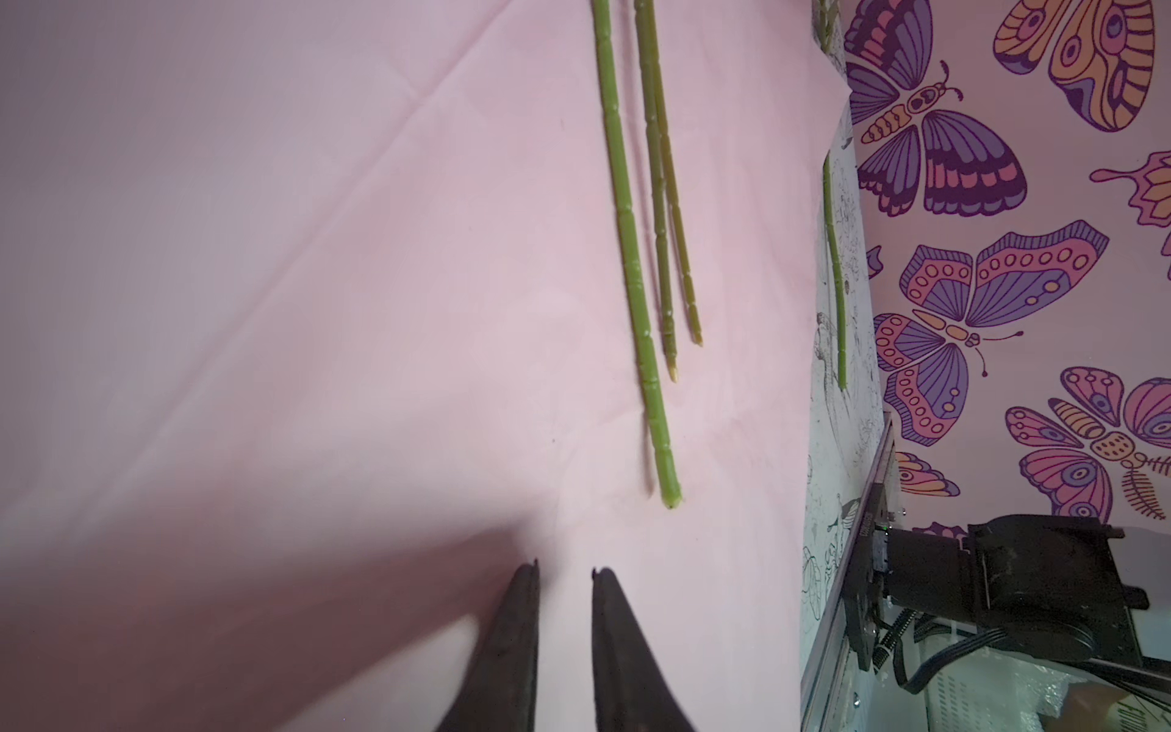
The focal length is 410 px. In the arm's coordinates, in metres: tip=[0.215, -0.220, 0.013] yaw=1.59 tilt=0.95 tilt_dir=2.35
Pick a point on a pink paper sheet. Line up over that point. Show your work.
Pink paper sheet: pixel (319, 387)
Where the gripper would land: (540, 587)
Offset right in the image: about -0.051 m
Offset up in the image: about 0.042 m
Image right, in the arm's axes = (cos(yaw), sin(yaw)) = (cos(1.59), sin(1.59)) = (-0.019, 1.000)
Image up, in the arm's axes = (-sin(yaw), cos(yaw)) = (-1.000, -0.019)
Move = offset right * image right + offset up * image up = -0.051 * (-0.019, 1.000) + 0.042 * (-1.000, -0.019) = (-0.041, -0.052) m
Goal = tip + move = (0.215, -0.220) + (-0.041, -0.052) = (0.174, -0.272) m
Length of the move = sqrt((-0.041)^2 + (-0.052)^2) = 0.066 m
Lined up already (within 0.02 m)? 0.066 >= 0.02, so no
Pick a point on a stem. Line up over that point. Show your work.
Stem: pixel (628, 235)
Where the gripper would land: (540, 587)
Offset right in the image: about 0.030 m
Offset up in the image: about 0.089 m
Image right, in the arm's axes = (cos(yaw), sin(yaw)) = (cos(1.59), sin(1.59)) = (-0.019, 1.000)
Image up, in the arm's axes = (-sin(yaw), cos(yaw)) = (-1.000, -0.019)
Move = offset right * image right + offset up * image up = 0.030 * (-0.019, 1.000) + 0.089 * (-1.000, -0.019) = (-0.090, 0.028) m
Goal = tip + move = (0.215, -0.220) + (-0.090, 0.028) = (0.125, -0.192) m
Length of the move = sqrt((-0.090)^2 + 0.028^2) = 0.094 m
Lined up already (within 0.02 m)? 0.094 >= 0.02, so no
